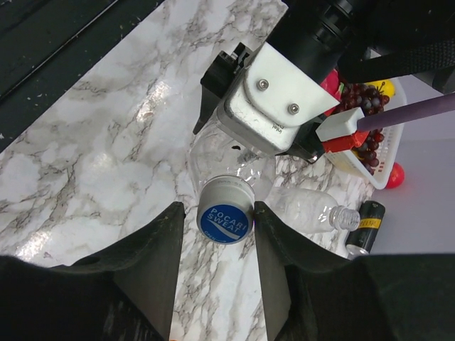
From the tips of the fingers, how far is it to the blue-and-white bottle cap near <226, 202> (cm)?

1.7 cm

